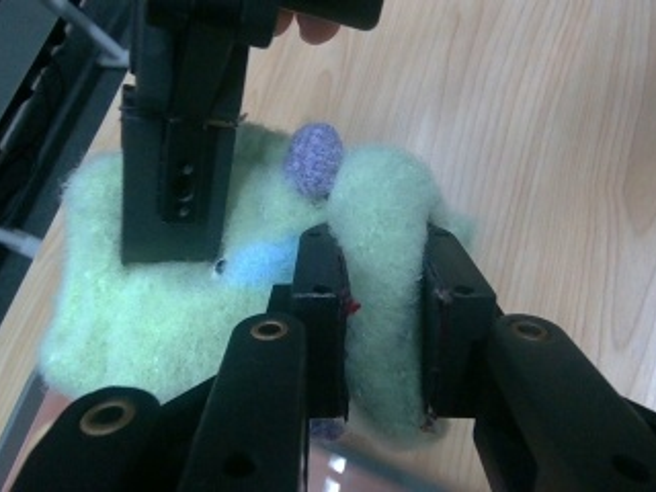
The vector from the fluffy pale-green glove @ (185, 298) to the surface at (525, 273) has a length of 18.7 centimeters.
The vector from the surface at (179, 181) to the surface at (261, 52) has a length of 33.1 centimeters.
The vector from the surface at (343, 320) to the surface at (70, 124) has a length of 206.6 centimeters.
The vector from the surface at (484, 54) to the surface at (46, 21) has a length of 170.5 centimeters.
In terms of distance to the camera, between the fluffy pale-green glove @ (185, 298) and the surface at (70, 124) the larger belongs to the surface at (70, 124).
